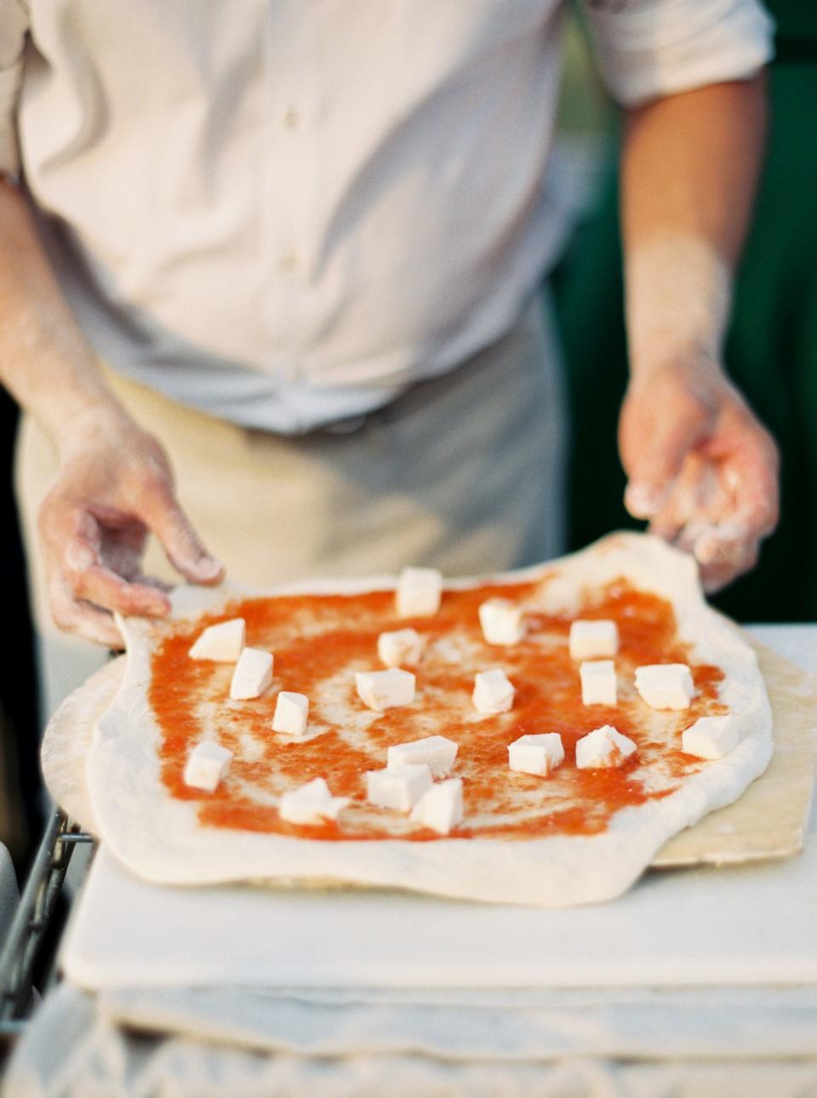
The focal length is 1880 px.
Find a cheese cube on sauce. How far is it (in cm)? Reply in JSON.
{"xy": [311, 803], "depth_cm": 92.4}
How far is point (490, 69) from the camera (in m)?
1.225
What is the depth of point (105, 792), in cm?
94.7
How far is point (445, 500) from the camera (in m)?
1.424
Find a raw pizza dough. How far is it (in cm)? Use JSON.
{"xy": [433, 863], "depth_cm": 90.2}
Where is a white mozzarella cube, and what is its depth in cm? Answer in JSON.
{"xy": [425, 753], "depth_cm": 96.6}
